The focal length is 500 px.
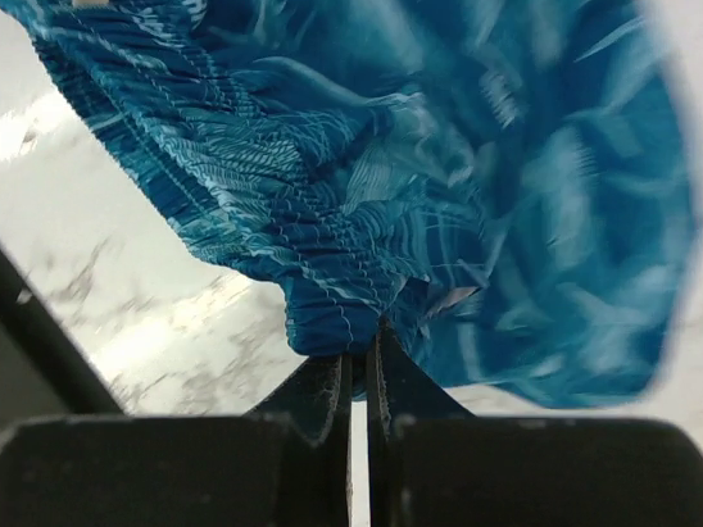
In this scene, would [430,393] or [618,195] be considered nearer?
[430,393]

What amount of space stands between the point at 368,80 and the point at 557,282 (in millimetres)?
173

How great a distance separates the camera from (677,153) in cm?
31.4

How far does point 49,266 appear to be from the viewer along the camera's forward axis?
299mm

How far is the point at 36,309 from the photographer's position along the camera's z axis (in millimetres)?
306

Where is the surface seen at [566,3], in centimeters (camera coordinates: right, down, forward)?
(12.9, -15.7, 29.3)

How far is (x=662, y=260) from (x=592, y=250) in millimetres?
49

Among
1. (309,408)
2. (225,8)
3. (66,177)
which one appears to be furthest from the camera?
(66,177)

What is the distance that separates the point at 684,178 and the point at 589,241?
7.7cm

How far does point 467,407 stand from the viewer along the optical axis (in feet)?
1.126

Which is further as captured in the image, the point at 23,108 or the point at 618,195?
the point at 618,195

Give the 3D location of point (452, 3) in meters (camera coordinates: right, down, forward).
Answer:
(0.058, -0.151, 0.284)

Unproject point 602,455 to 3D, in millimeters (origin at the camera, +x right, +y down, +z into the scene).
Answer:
(16, 13, 32)

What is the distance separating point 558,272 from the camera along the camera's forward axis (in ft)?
1.042

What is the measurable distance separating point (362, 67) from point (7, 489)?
28.2 cm

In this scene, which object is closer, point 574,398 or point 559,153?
point 559,153

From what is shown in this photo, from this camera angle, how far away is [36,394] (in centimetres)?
31.1

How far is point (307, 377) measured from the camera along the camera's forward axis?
3.77 inches

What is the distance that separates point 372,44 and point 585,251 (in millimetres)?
184

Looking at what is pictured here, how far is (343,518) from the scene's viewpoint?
6.0 centimetres

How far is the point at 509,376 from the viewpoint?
1.063 feet

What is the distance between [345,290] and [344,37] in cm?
20.9

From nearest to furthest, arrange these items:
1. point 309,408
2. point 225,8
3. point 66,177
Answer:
1. point 309,408
2. point 225,8
3. point 66,177
